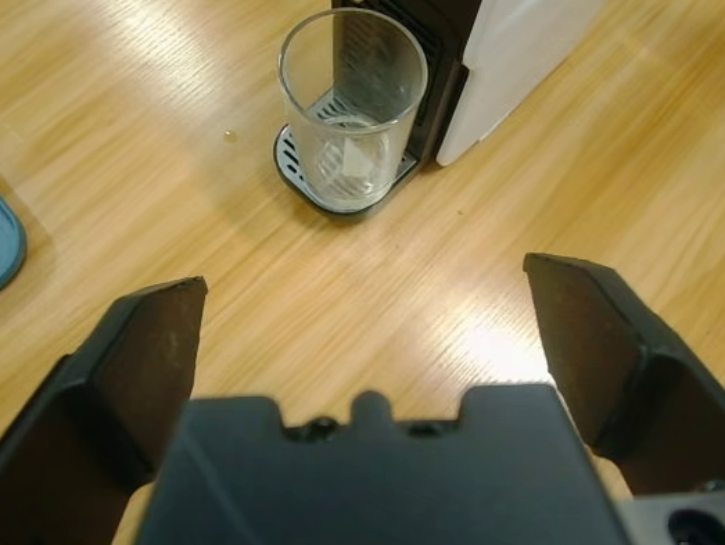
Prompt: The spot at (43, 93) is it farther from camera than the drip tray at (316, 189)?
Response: Yes

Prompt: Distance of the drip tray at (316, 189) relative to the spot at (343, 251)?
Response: Straight line: 5.0 centimeters.

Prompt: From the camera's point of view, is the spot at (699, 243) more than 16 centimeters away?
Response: Yes

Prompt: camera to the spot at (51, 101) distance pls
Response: 31.4 centimeters or so.

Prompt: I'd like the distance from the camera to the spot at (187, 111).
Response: Maybe 32.1 centimeters.

